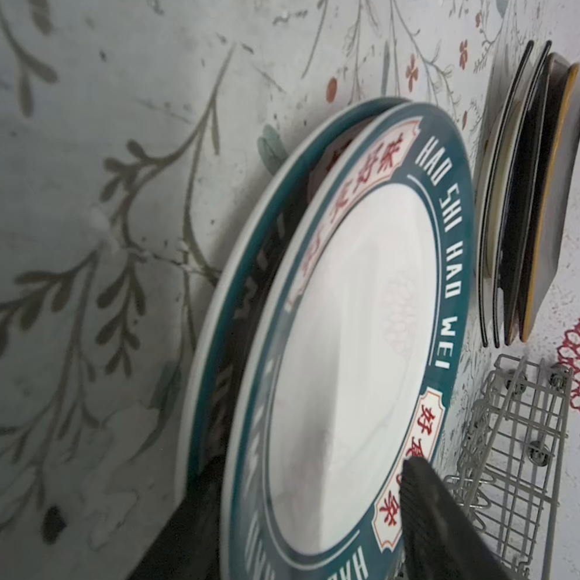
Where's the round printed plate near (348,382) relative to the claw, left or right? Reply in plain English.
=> From the hand's current position, the round printed plate near (348,382) is to the right.
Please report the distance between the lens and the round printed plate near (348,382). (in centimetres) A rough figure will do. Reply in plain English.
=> The range from the camera to the round printed plate near (348,382) is 15 cm.
